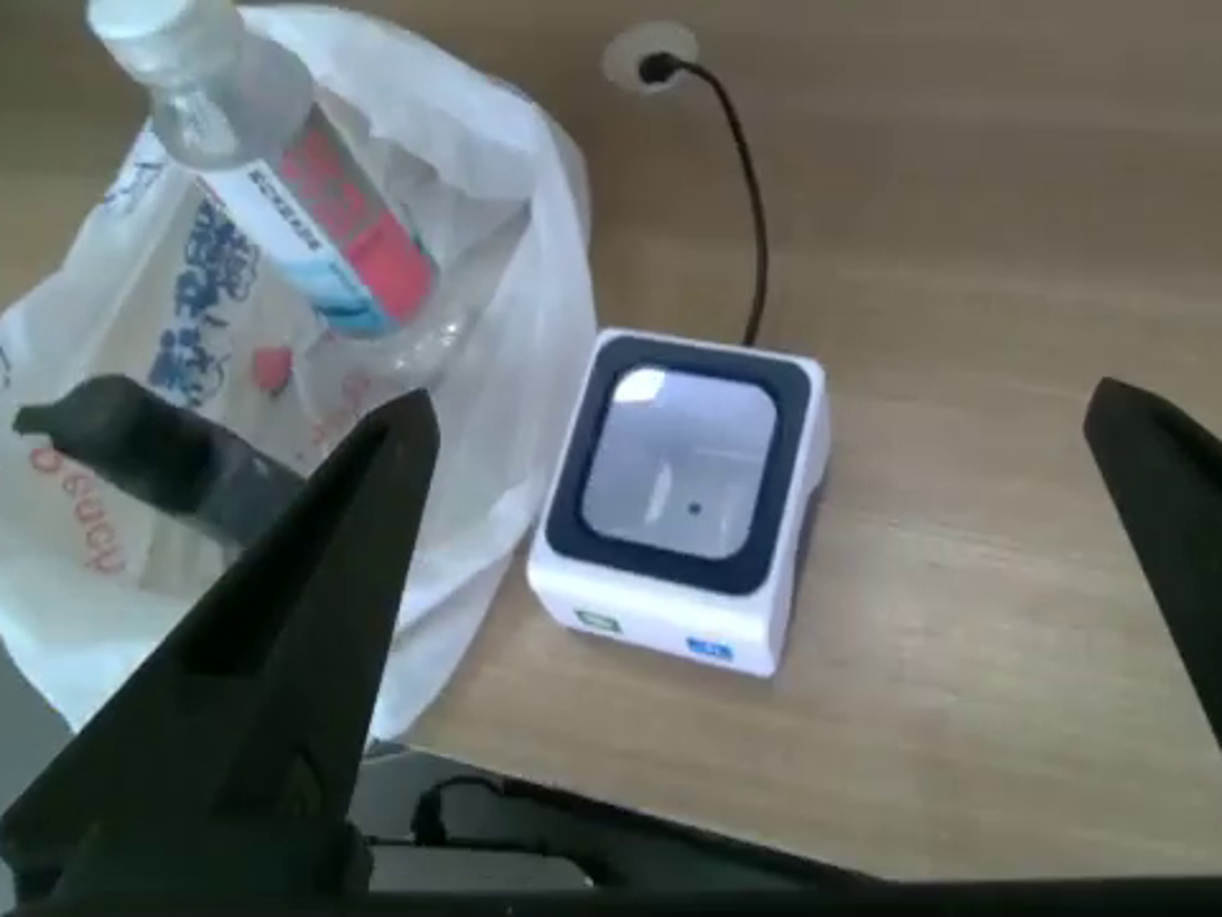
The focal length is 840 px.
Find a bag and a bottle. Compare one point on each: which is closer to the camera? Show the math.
Bag: at (166, 306), depth ≈ 39.2 cm
Bottle: at (245, 128), depth ≈ 28.5 cm
Compare the depths: 28.5 < 39.2
Answer: bottle
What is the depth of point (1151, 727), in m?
0.305
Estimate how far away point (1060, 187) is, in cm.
43.3
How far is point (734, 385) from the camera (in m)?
0.318
